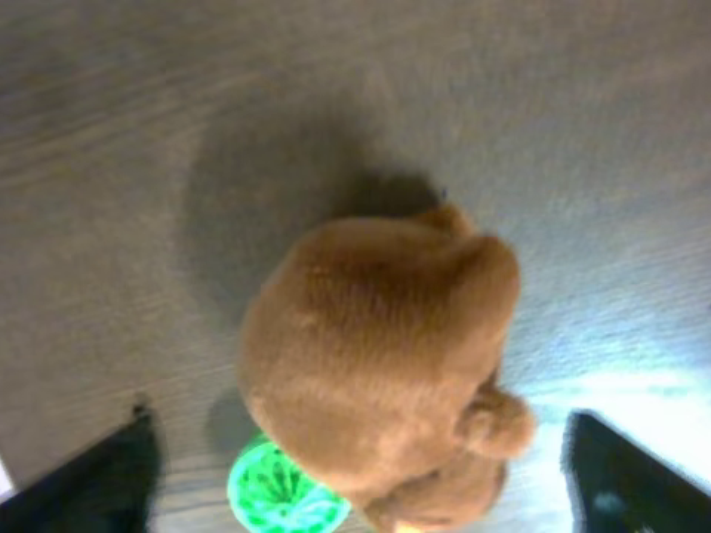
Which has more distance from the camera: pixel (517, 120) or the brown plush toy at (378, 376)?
pixel (517, 120)
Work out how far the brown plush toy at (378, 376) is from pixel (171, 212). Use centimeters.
12.1 centimeters
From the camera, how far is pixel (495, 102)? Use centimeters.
18.8 centimeters
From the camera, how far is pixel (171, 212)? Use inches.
7.8 inches
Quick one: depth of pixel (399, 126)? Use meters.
0.190 meters
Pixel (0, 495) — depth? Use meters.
0.232 meters
